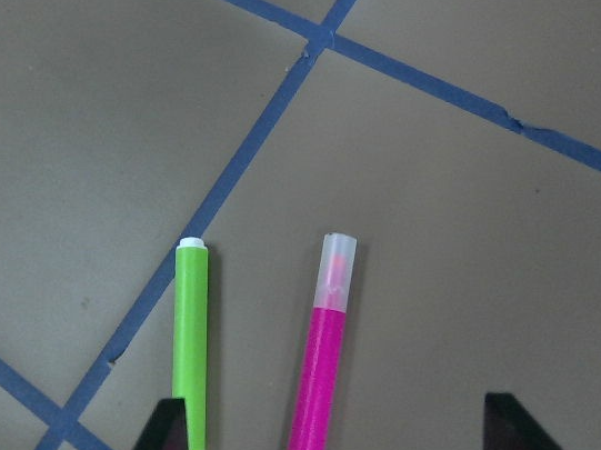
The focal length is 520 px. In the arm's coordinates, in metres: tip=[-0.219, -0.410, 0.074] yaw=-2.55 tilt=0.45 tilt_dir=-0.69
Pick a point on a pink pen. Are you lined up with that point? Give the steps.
Pink pen: pixel (318, 379)
Where the gripper would land: (347, 405)
Offset right in the picture ≈ -0.012 m
Offset up in the picture ≈ 0.011 m
Picture right, in the arm's axes = (cos(yaw), sin(yaw)) = (cos(-2.55), sin(-2.55)) = (-0.830, -0.558)
Picture up, in the arm's axes = (-sin(yaw), cos(yaw)) = (0.558, -0.830)
Move = offset right × picture right + offset up × picture up = -0.012 × (-0.830, -0.558) + 0.011 × (0.558, -0.830) = (0.016, -0.002) m
Goal = tip + move = (-0.219, -0.410) + (0.016, -0.002) = (-0.203, -0.412) m
Distance to move = √(0.016² + (-0.002)²) = 0.016 m
Lined up (within 0.02 m)? 0.016 < 0.02, so yes
